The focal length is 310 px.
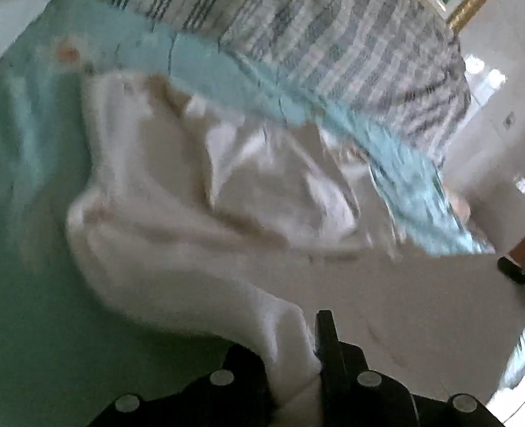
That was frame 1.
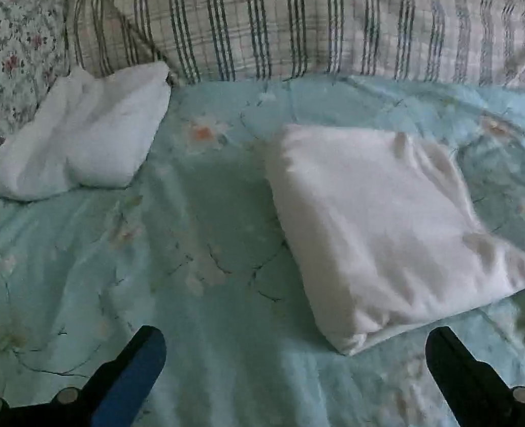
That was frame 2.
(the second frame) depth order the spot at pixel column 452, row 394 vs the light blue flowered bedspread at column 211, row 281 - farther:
the light blue flowered bedspread at column 211, row 281
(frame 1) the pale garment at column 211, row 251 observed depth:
285 mm
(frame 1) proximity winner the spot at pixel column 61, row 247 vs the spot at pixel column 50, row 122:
the spot at pixel column 61, row 247
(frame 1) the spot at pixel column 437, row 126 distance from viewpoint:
1012 mm
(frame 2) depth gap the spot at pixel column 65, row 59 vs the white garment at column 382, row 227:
289 mm
